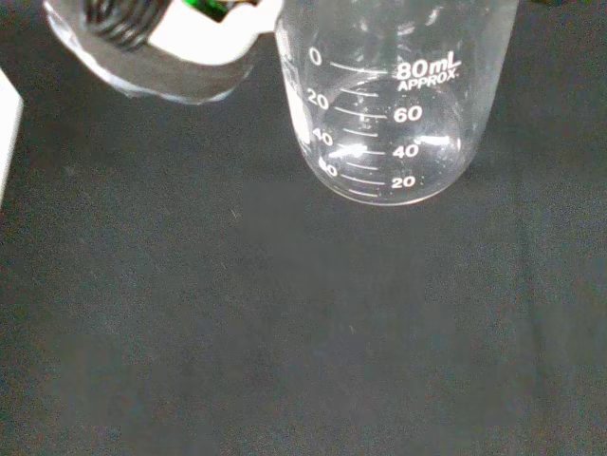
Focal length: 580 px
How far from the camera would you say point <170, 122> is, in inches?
Approx. 10.3 in.

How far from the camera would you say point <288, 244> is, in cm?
Approx. 24.1 cm.

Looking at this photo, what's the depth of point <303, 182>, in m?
Approx. 0.252 m.

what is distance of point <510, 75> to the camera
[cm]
Approx. 27.7 cm.

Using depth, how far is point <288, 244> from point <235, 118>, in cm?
Approx. 6.6 cm.

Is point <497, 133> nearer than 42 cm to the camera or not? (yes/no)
Yes.

